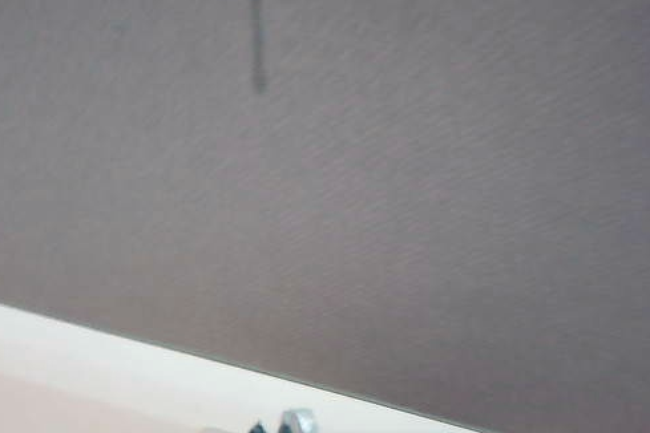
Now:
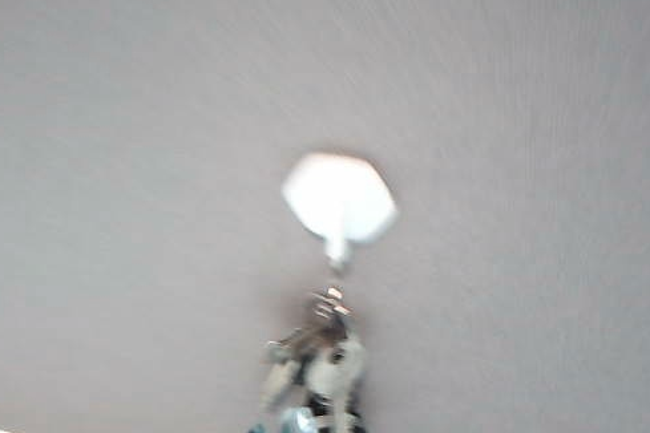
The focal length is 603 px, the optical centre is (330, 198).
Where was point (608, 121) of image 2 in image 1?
out of view
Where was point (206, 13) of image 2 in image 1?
out of view
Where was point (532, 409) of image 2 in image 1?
[530, 168]
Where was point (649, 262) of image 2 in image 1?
out of view
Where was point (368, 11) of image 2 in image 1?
out of view
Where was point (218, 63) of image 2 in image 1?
out of view
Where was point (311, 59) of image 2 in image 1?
out of view
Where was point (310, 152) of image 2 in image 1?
out of view
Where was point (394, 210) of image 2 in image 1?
out of view
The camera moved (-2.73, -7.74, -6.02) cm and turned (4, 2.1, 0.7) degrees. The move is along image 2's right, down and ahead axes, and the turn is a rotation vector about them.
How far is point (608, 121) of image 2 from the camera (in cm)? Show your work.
Match in image 1: out of view, so can't triangulate
Depth ≈ 14.3 cm
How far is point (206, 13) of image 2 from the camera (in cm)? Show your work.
Match in image 1: out of view, so can't triangulate
Depth ≈ 14.4 cm
